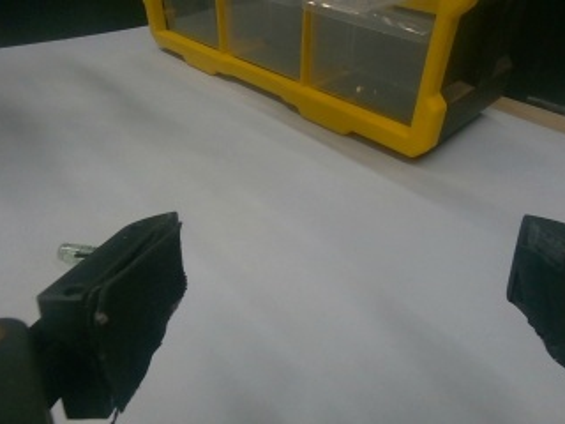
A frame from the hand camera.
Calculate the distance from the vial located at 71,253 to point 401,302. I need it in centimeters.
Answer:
18.2 centimeters
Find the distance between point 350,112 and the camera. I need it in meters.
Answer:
0.317 meters
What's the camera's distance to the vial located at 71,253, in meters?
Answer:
0.220 meters
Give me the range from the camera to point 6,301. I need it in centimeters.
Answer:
20.0 centimeters
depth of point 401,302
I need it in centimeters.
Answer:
19.7 centimeters
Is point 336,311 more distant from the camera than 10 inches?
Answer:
nope
